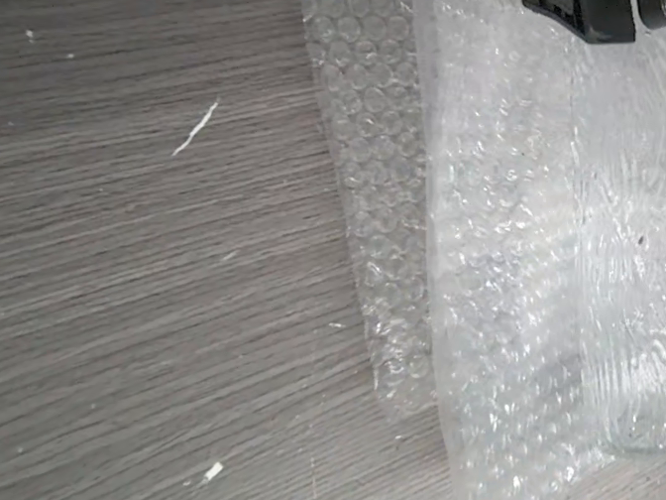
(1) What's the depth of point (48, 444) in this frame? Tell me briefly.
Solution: Point (48, 444) sits about 27.2 centimetres away.
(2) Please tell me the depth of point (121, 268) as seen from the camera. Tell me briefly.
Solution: The depth is 27.6 centimetres.
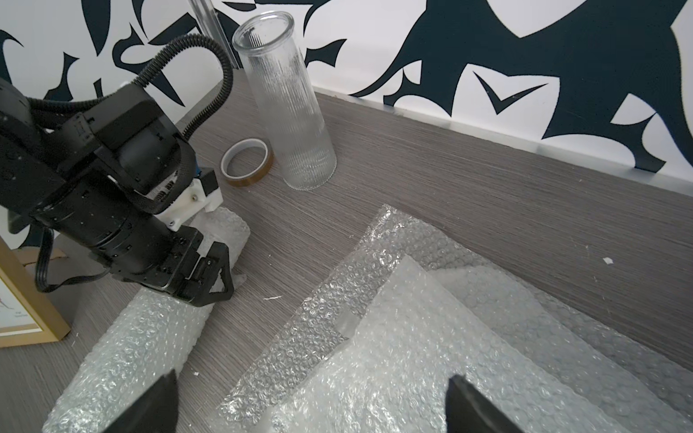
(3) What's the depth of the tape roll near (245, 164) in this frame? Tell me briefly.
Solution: The tape roll near (245, 164) sits about 49.7 centimetres away.
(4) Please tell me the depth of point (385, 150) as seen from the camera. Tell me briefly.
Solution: The depth is 46.8 centimetres.
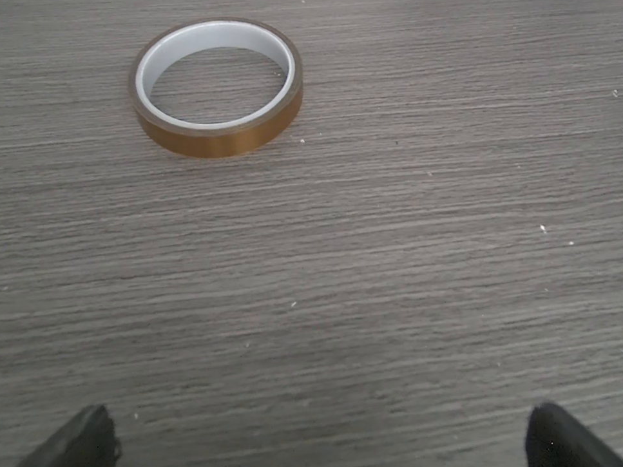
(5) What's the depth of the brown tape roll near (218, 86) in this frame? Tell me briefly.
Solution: The brown tape roll near (218, 86) sits about 24.1 centimetres away.
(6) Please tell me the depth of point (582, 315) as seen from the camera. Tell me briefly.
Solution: The depth is 17.6 centimetres.
